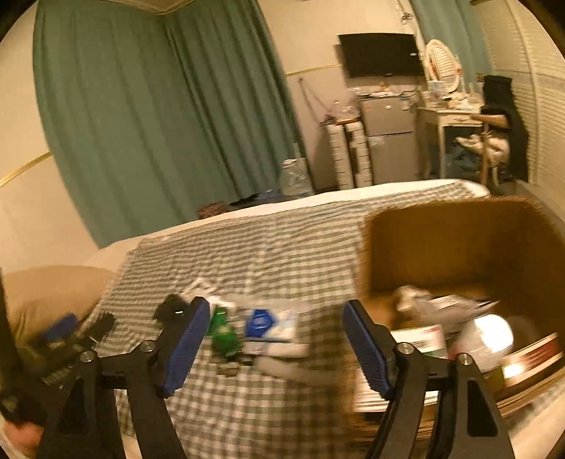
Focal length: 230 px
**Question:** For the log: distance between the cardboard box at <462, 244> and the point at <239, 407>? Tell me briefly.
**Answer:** It comes to 37.3 cm.

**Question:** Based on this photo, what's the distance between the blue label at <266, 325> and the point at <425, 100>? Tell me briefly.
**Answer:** About 208.8 cm apart.

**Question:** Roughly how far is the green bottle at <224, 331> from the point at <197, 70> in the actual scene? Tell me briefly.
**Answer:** It comes to 241.2 cm.

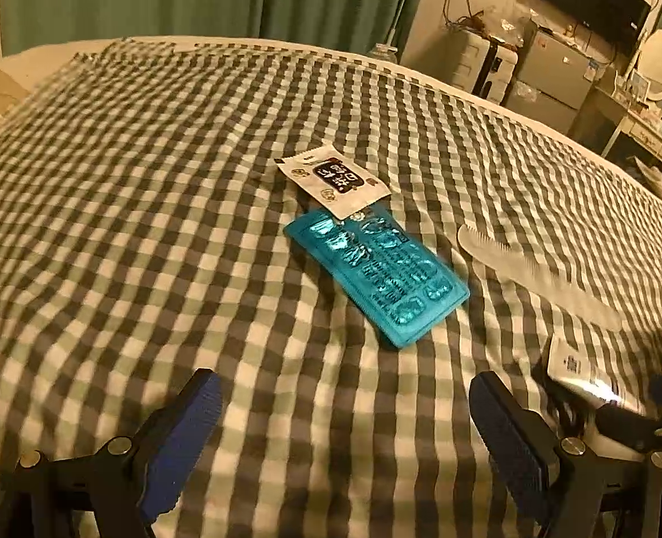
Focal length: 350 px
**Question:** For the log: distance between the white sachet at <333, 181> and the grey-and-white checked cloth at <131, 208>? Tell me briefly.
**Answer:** It comes to 13.4 cm.

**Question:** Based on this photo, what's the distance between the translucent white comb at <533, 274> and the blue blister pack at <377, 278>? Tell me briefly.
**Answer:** About 11.9 cm apart.

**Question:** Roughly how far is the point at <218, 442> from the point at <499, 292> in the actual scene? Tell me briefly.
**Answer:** It comes to 17.7 cm.

